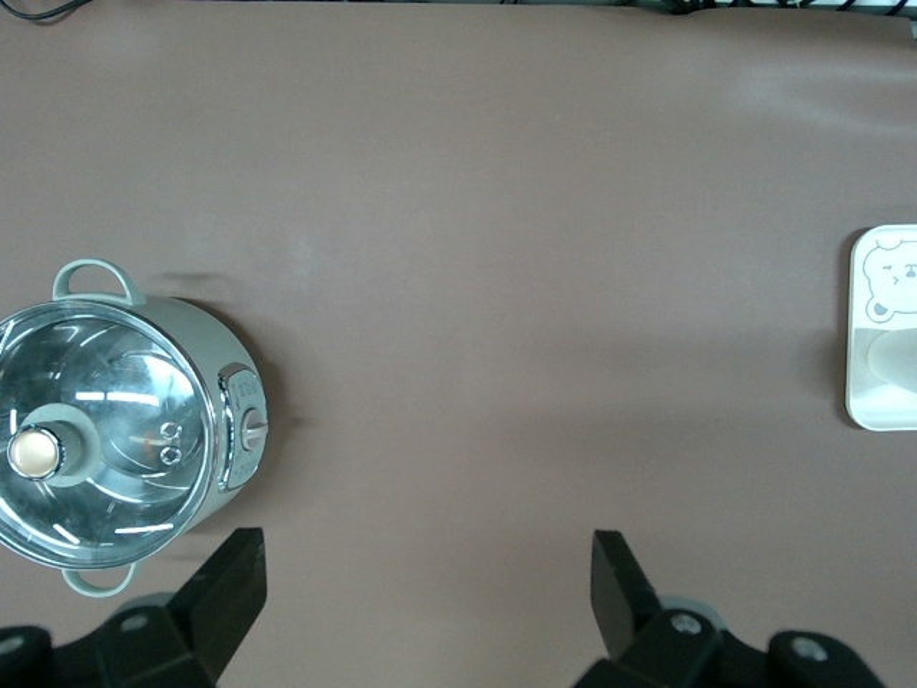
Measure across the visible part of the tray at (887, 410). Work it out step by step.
True size ≈ 22.0 cm
Opposite edges: (881, 225), (881, 430)
Apparent size = 430 - 225 = 205 px
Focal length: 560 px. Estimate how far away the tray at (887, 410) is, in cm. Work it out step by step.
Distance from the camera = focal length * true size / apparent size = 560 * 22.0 / 205 = 60.1 cm
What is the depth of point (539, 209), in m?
0.60
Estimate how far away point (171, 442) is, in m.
0.52
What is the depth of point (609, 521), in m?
0.62
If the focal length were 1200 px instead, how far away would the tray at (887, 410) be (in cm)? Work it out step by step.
Distance from the camera = focal length * true size / apparent size = 1200 * 22.0 / 205 = 128.8 cm
